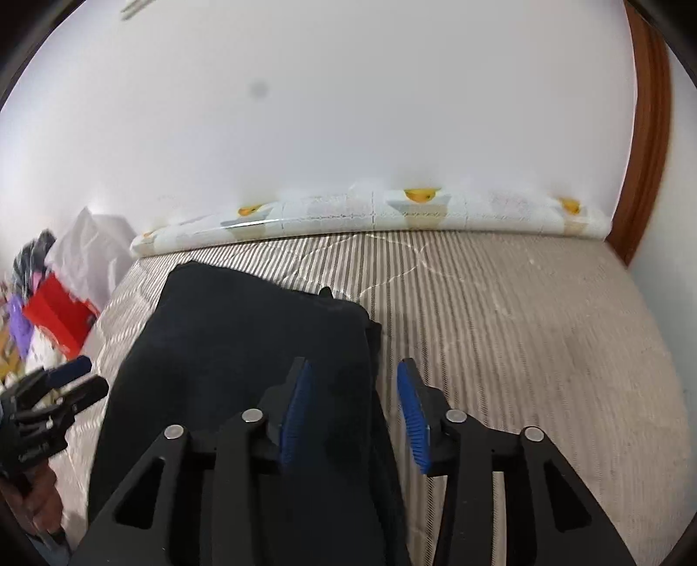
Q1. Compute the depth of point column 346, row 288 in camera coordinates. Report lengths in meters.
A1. 0.269 meters

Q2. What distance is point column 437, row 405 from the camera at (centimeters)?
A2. 8.4 centimeters

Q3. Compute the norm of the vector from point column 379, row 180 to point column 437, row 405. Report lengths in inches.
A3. 12.4 inches

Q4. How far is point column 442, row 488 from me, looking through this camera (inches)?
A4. 5.4 inches

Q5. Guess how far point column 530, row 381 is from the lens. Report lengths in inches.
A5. 6.8 inches

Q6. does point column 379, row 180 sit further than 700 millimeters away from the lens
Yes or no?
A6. no

